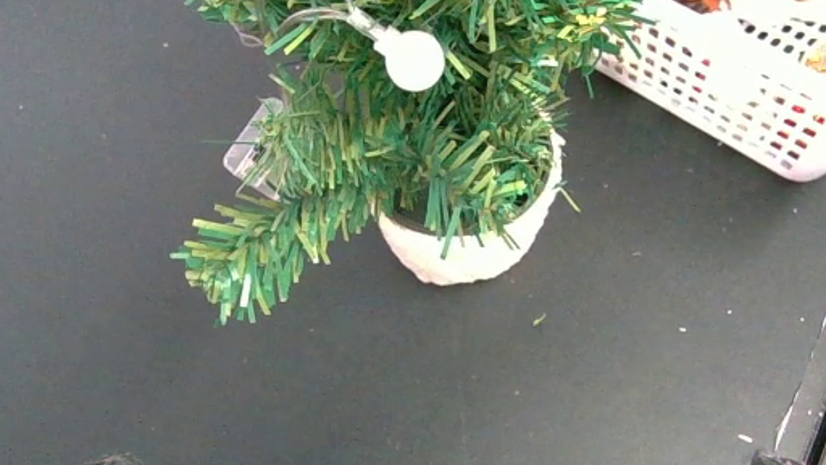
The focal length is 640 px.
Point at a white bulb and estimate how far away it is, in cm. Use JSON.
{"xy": [415, 57], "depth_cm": 16.5}
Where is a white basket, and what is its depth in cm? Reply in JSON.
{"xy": [733, 78], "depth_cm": 32.6}
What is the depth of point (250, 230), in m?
0.23
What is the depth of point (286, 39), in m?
0.18
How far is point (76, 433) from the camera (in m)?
0.33
